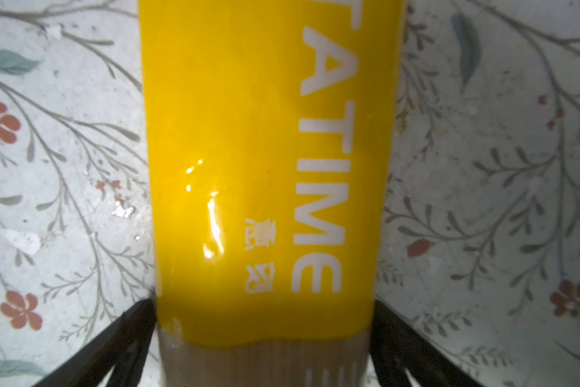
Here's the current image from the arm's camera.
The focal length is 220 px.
1. Looking at this frame, how far are the fingertips from the PASTATIME bag seen at (x=229, y=134)? Roughly is fine.
Around 74 mm.
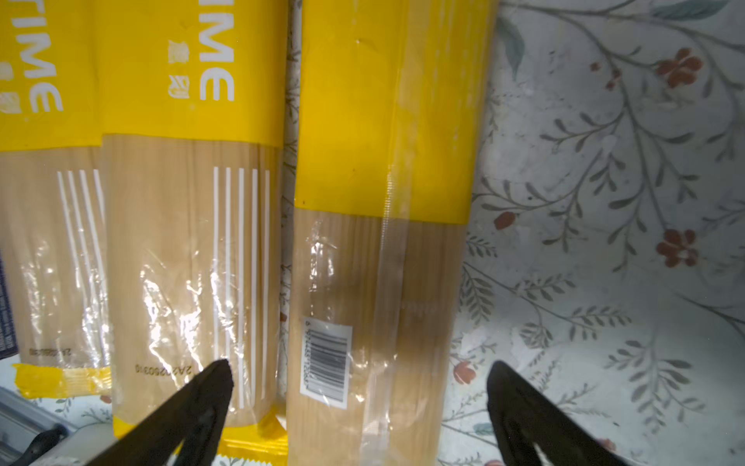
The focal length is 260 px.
2. Looking at this frame, how far are the fingertips from the outermost yellow bag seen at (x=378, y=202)? Roughly is fine.
Around 63 mm.
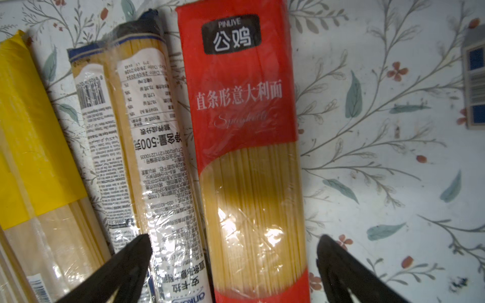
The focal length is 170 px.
3. Looking at this frame, how far are the fingertips from the red bag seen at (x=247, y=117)? Roughly is fine.
Around 80 mm.
